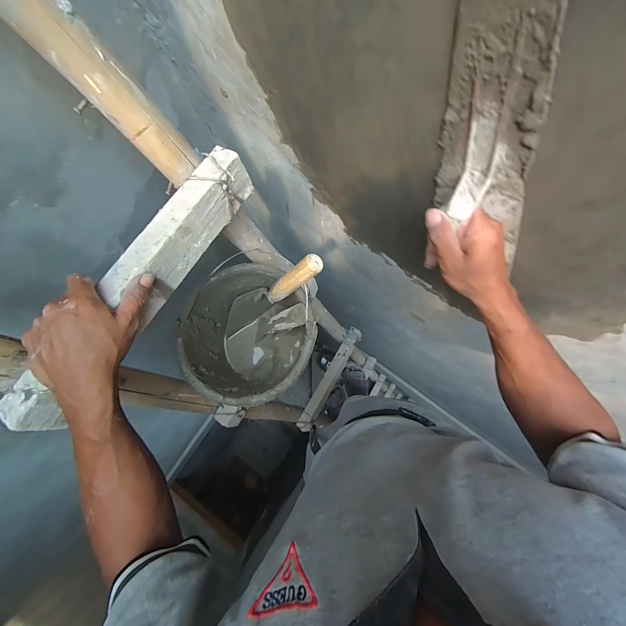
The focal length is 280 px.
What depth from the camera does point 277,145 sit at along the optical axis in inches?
17.90

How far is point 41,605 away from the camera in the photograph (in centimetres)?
108.7

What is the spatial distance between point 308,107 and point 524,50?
0.23m

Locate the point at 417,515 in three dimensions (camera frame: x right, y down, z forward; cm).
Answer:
(8.5, 16.4, 22.4)

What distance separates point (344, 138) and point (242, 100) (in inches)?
7.22

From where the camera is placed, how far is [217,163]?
35.1 centimetres

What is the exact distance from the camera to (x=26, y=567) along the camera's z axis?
940 mm

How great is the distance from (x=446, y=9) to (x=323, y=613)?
403 mm

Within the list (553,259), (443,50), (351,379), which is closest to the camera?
(443,50)

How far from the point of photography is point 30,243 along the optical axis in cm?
41.0

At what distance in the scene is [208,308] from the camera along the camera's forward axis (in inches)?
20.55

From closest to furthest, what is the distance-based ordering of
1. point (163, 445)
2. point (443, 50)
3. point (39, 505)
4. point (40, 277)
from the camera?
point (443, 50)
point (40, 277)
point (39, 505)
point (163, 445)

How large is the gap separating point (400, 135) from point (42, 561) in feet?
5.60

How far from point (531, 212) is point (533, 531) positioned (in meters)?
0.27

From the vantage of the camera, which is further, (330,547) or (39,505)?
(39,505)

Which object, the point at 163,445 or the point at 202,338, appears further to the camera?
the point at 163,445

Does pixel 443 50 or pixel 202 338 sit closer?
pixel 443 50

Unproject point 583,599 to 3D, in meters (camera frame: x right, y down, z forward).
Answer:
(0.154, 0.162, 0.157)

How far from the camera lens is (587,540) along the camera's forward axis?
0.597 ft

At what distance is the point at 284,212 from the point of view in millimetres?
699

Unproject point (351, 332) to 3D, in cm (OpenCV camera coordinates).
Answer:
(14.8, 7.6, 107.0)

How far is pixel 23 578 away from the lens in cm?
95.6

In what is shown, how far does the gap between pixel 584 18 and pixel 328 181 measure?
0.32 meters
